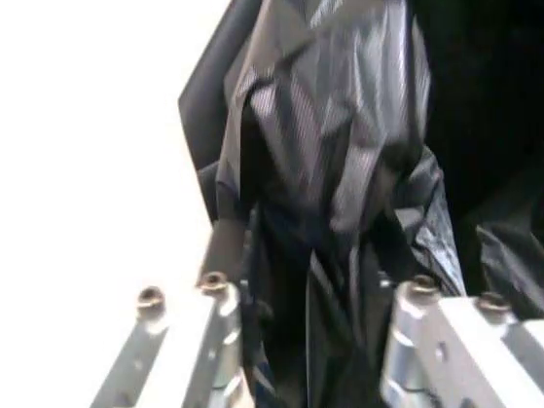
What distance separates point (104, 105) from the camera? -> Roughly 19.9 cm from the viewpoint.
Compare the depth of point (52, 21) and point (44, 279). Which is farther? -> That's point (44, 279).
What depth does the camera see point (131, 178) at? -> The camera is 21.5 cm from point (131, 178).
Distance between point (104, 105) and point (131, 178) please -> They're about 3.8 cm apart.
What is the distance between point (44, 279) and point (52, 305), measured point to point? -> Straight line: 1.6 cm.
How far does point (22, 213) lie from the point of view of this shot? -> About 20.7 cm from the camera.
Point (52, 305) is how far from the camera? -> 22.9 cm from the camera.
